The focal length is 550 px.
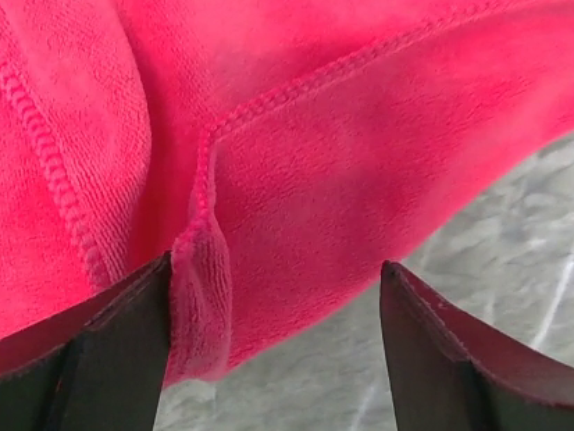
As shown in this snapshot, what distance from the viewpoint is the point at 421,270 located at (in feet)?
0.750

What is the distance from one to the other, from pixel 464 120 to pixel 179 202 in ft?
0.328

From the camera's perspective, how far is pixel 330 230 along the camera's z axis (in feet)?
0.597

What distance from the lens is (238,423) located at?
22.3 cm

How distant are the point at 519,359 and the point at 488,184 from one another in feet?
0.446

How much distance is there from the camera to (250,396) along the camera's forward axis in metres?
0.221

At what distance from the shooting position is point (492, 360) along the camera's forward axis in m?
0.080

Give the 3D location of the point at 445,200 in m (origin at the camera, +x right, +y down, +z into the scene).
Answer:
(0.058, -0.005, 0.196)

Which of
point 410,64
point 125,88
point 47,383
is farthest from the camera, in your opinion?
point 410,64

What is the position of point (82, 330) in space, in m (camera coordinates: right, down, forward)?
(-0.035, 0.020, 0.094)

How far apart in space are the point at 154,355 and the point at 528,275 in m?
0.184

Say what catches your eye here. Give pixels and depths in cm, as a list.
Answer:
- towel (385, 38): 16.8 cm

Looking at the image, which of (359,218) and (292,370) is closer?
(359,218)

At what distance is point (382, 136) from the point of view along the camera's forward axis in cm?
17.9

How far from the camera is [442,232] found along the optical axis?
0.744ft

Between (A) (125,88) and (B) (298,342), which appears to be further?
(B) (298,342)

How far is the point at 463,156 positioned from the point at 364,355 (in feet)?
0.312

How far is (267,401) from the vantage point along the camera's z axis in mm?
224
